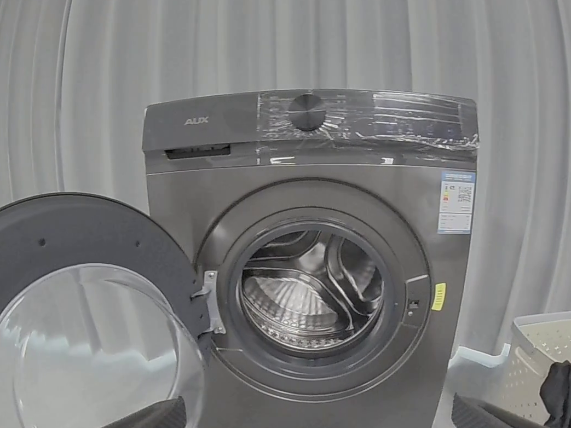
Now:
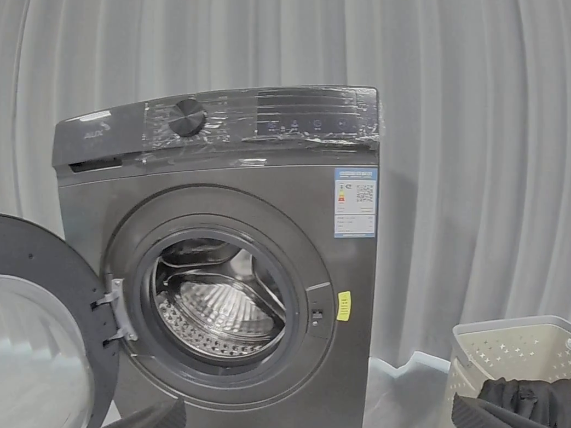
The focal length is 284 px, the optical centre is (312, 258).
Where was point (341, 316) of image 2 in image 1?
[436, 306]
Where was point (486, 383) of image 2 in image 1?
[553, 366]
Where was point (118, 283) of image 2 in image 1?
[212, 275]
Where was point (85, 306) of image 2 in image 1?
[185, 298]
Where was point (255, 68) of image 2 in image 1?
[317, 69]
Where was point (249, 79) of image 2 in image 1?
[311, 79]
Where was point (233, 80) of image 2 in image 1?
[297, 79]
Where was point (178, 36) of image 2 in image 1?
[240, 32]
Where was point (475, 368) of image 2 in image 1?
[540, 353]
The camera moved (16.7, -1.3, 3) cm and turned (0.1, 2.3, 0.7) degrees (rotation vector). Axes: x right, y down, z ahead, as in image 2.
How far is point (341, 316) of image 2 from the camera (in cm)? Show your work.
Match in image 1: (436, 306)
Lens distortion: too large to triangulate
Estimated depth ≈ 49.9 cm
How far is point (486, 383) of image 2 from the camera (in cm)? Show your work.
Match in image 1: (553, 366)
Lens distortion: too large to triangulate
Estimated depth ≈ 45.1 cm
